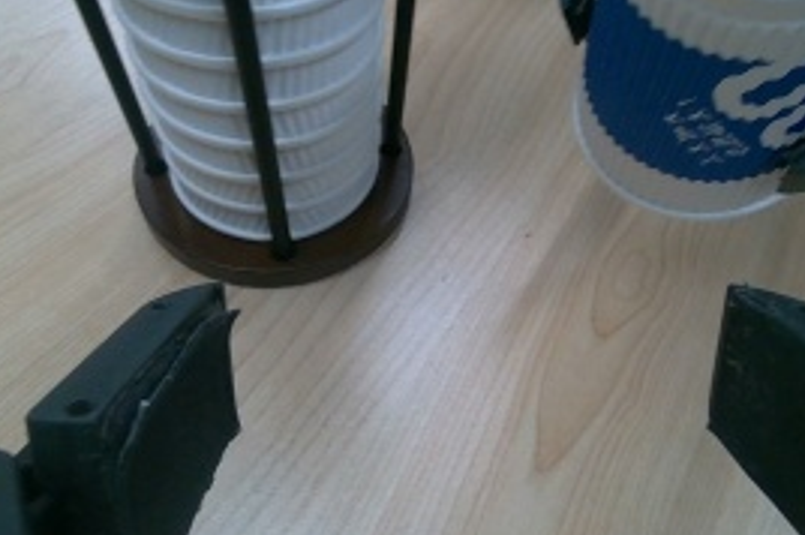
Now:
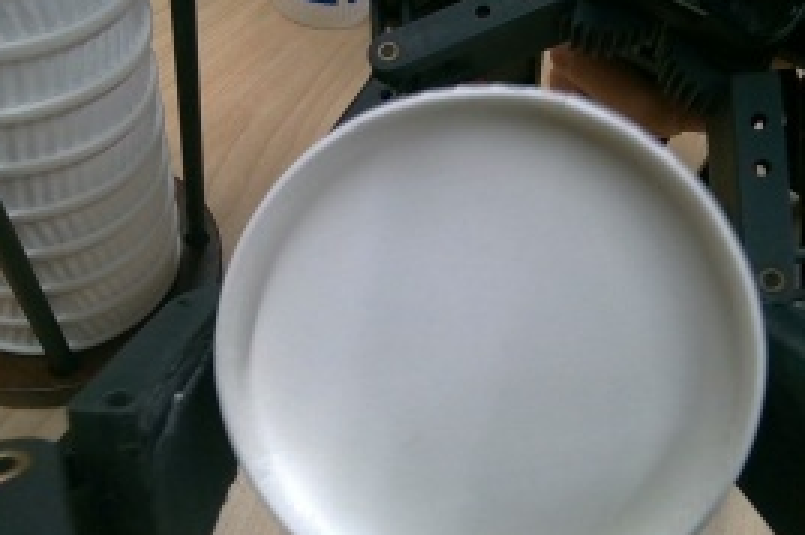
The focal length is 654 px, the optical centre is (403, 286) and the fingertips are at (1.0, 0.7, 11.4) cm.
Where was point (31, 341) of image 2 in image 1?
[258, 227]
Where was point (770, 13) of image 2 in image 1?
out of view
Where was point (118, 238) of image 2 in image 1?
[341, 135]
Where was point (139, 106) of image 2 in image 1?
[373, 9]
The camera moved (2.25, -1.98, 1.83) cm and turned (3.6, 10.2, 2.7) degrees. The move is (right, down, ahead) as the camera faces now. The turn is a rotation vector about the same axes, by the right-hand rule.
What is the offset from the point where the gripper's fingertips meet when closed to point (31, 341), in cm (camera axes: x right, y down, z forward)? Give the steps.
Match in image 1: (258, 227)
Lens distortion: small
With the camera's turn undone = (258, 227) rotated by (-3.6, -10.2, -2.7) degrees = (128, 276)
Shift in x = 128 - 31 = 97 px
Pixels from centre = 128 - 403 = -275 px
Depth = (focal length * move right - pixels from centre * move ahead) / shift = (654 * 2.25 - (-275) * 1.83) / 97 = (1471.5 - (-503.25)) / 97 = 1974.75 / 97 = 20.4 cm
Right of the camera ~ -11.8 cm
Down from the camera ~ 1.7 cm
Offset = (right, down, depth) - fingertips = (-11.8, 1.7, 20.4) - (1.0, 0.7, 11.4) = (-12.8, 1.0, 9.0) cm
Between the fingers? no
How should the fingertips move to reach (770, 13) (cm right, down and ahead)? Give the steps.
Match in image 1: out of view, so can't triangulate
Depth ~ 13.1 cm
Right of the camera = (x - centre x) * depth / focal length = (770 - 403) * 13.1 / 654 = 7.4 cm
Down from the camera = (y - centre y) * depth / focal length = (13 - 286) * 13.1 / 654 = -5.5 cm
Offset = (right, down, depth) - fingertips = (7.4, -5.5, 13.1) - (1.0, 0.7, 11.4) = (6.4, -6.2, 1.7) cm
Between the fingers? no
